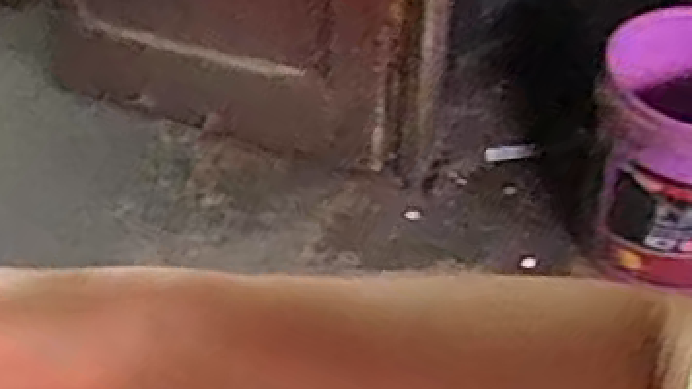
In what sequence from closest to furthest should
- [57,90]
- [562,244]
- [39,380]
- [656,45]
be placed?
[39,380] → [656,45] → [562,244] → [57,90]

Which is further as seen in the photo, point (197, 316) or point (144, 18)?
point (144, 18)

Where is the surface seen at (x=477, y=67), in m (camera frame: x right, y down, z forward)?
(0.232, -0.225, 1.961)

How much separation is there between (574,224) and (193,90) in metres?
0.74

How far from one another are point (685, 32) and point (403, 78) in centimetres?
50.0

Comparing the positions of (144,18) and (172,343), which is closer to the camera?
(172,343)

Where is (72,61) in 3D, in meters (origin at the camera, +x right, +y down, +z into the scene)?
(-0.528, -0.257, 2.119)

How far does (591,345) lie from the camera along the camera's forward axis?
381 millimetres

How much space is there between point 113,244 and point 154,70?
1.204 feet

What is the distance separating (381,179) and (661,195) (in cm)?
53.2

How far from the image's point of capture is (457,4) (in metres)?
1.85

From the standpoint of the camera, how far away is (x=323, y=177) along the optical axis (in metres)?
1.90

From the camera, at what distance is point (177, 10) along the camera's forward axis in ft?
6.47

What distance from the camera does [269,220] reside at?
1.91 metres

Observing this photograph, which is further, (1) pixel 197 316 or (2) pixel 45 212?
(2) pixel 45 212

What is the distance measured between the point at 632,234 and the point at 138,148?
3.212 ft

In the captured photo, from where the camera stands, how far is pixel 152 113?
2131mm

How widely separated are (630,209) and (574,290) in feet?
4.15

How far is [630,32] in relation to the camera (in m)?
1.60

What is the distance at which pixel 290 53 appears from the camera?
1934 millimetres

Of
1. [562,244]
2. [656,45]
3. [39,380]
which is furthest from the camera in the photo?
[562,244]

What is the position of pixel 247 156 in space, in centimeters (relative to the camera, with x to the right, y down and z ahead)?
(-17.9, -6.9, 200.9)

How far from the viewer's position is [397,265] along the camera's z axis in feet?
6.03
